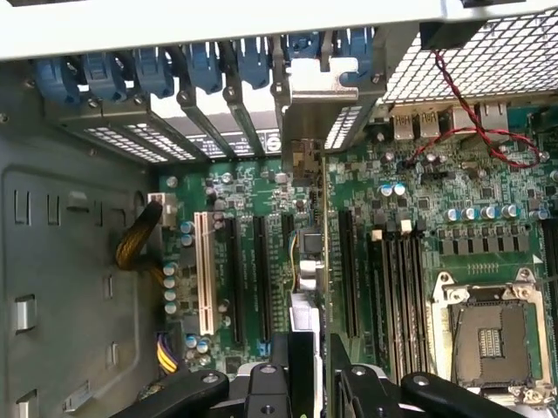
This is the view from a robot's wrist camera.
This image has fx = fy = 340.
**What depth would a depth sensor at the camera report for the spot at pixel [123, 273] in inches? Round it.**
8

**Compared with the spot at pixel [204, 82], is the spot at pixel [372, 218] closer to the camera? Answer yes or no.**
No.

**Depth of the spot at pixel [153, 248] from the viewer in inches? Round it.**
10

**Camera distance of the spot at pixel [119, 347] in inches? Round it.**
8

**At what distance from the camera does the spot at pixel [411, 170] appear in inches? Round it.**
10

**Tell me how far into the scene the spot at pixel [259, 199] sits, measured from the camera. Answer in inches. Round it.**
10

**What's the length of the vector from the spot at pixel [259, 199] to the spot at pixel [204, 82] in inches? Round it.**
5

